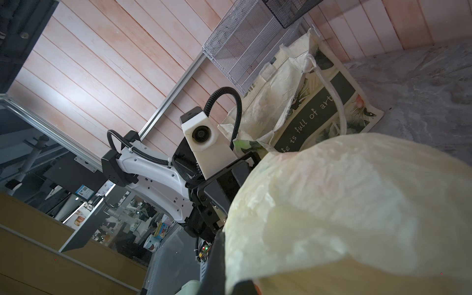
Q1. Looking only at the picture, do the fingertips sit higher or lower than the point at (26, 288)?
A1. higher

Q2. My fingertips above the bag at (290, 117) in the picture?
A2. no

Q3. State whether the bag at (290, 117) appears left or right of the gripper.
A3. right

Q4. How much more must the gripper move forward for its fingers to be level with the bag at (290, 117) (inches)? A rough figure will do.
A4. roughly 13 inches

